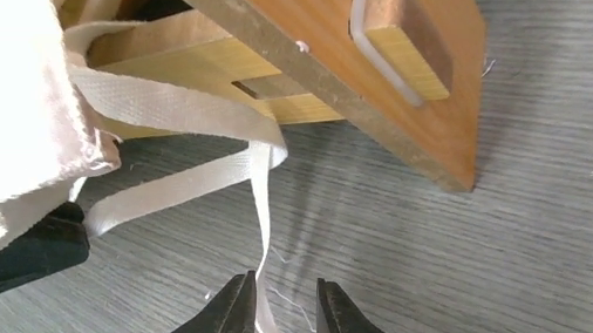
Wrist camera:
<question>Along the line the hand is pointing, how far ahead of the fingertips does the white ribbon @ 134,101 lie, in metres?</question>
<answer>0.005 m</answer>
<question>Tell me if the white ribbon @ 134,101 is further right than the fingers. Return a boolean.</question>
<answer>false</answer>
